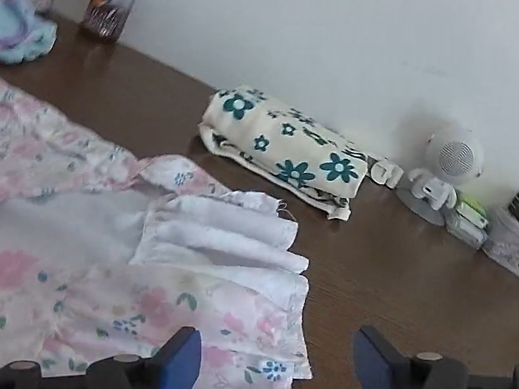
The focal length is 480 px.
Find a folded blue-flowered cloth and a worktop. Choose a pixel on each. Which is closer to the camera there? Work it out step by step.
Folded blue-flowered cloth: pixel (289, 151), depth: about 44.8 cm
Worktop: pixel (406, 300), depth: about 38.9 cm
Compare the depths: 38.9 < 44.8
Answer: worktop
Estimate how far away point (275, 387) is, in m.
0.176
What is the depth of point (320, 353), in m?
0.274
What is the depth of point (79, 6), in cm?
64.1
